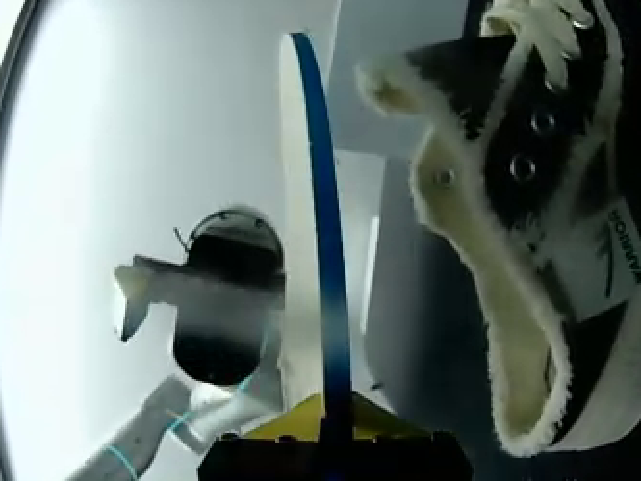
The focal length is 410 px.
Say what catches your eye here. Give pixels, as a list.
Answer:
- insole (322, 279)

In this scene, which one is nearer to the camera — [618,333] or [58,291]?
[618,333]

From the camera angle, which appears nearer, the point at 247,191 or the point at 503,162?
the point at 503,162

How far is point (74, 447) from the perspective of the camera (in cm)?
164.9

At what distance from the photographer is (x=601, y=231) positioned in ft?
0.361

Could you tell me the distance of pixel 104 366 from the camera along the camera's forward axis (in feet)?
5.309

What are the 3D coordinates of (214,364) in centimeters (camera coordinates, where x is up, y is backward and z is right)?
(-9.3, -28.8, -8.0)

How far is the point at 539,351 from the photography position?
0.171 metres

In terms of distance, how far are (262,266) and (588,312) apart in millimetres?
216

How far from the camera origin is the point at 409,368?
47.3 centimetres

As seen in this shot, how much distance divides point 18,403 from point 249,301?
2.297 metres

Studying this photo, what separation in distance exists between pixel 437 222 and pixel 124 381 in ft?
6.028

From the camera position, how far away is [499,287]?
0.573 ft

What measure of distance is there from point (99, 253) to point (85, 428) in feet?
2.984

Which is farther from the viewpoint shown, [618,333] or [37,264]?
[37,264]

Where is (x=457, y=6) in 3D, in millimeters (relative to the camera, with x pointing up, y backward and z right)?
(264, -383, 150)

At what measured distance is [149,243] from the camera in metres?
1.575

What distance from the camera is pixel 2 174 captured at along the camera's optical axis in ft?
5.215
